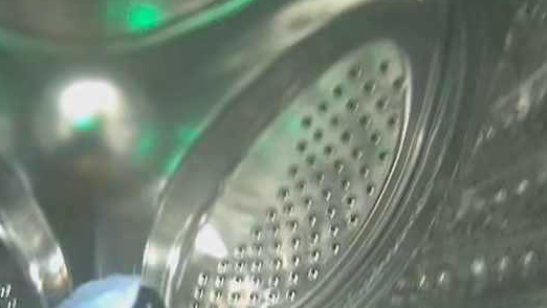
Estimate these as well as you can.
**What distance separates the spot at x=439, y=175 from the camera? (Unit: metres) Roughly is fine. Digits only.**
0.37

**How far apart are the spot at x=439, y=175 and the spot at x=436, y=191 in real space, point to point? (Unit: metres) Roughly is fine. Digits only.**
0.01

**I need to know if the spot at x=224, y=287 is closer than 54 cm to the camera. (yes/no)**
Yes

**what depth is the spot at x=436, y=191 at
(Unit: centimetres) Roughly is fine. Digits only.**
37

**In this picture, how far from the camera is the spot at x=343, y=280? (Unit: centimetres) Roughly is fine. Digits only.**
40

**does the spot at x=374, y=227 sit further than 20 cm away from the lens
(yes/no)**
Yes

